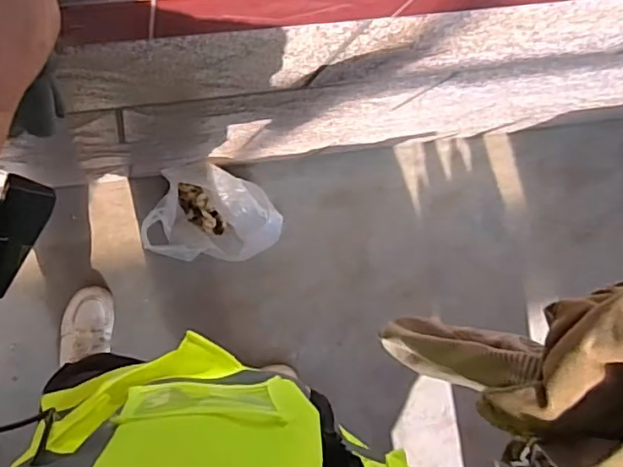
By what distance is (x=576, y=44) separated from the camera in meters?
0.70

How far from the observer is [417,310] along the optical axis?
1.48m

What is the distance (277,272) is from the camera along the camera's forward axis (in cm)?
136.4

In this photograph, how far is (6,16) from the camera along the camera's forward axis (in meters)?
0.27

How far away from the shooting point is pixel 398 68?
0.68 meters

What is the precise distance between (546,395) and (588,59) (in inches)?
22.27

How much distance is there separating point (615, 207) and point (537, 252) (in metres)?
0.27

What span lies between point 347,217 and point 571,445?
1.01m

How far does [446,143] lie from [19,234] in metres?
1.32

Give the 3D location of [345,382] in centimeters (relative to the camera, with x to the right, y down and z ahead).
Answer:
(6.7, 34.2, 139.4)

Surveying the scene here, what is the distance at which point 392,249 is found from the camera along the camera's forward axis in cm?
146.5

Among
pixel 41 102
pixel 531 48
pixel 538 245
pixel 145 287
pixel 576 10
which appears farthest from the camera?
pixel 538 245

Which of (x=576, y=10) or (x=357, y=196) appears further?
(x=357, y=196)

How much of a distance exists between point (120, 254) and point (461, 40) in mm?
873

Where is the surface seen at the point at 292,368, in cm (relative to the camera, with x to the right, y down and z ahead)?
(-5.0, 30.5, 135.1)

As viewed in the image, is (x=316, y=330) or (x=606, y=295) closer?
(x=606, y=295)

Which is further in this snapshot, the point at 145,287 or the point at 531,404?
the point at 145,287

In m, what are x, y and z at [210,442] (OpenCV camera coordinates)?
(-0.048, 0.097, 0.273)

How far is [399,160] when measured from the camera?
1.47m

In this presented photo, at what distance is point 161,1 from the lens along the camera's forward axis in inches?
14.80

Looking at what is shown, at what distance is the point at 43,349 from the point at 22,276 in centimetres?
16.4

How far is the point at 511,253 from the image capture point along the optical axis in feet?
5.09

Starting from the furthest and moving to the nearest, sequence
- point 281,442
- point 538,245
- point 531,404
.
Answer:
1. point 538,245
2. point 531,404
3. point 281,442
